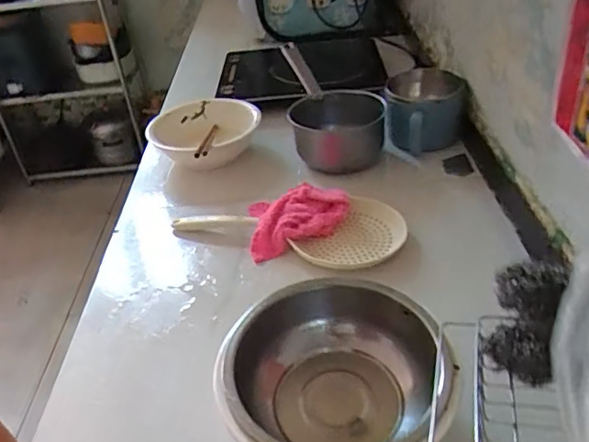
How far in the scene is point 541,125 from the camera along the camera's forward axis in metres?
0.673

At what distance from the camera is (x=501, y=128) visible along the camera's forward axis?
825 mm

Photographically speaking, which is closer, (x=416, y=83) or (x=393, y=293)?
(x=393, y=293)

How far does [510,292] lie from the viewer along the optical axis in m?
0.459

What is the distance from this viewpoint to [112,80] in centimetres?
242.4

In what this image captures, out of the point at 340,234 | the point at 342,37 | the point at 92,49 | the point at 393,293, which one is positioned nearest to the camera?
the point at 393,293

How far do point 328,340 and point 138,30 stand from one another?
7.573 feet

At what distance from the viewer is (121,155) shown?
2.615 m

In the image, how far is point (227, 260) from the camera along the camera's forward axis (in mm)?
798

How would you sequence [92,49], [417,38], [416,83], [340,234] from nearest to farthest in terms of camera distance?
[340,234]
[416,83]
[417,38]
[92,49]

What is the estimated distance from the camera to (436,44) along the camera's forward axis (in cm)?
112.8

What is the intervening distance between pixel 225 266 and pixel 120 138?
2.059m

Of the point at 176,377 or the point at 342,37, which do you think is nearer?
the point at 176,377

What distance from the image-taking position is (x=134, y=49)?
262.5cm

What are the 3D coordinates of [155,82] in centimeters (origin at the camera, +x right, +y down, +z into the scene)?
(-65.5, -65.0, 262.8)

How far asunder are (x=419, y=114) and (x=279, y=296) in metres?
0.491

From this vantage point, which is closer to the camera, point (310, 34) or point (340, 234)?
point (340, 234)

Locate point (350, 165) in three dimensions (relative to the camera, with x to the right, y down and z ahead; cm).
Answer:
(10.4, -10.4, 104.2)

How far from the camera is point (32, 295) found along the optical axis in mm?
2169

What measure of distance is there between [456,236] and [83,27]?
206.0 cm

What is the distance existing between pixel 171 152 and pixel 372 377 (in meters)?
0.570

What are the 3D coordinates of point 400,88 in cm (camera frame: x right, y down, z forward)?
(19.5, -24.4, 102.7)

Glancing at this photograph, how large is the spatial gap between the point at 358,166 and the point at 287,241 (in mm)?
307
